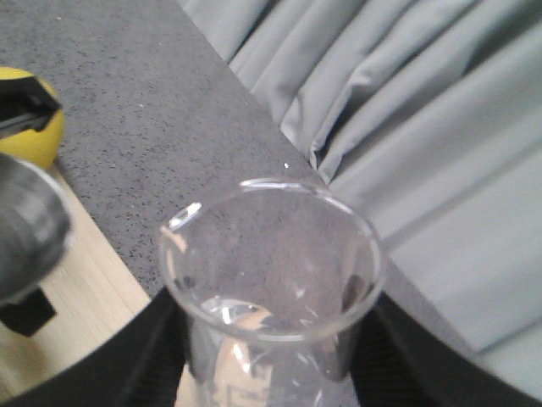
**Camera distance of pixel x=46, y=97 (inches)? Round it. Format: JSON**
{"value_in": 7}

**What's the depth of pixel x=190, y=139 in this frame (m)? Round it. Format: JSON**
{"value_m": 0.45}

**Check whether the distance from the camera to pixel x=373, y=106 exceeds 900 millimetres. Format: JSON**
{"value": false}

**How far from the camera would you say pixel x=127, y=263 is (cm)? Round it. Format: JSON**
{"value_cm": 32}

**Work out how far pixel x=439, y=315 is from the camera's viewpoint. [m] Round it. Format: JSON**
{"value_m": 0.53}

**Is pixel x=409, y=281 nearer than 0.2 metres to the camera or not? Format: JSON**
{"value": false}

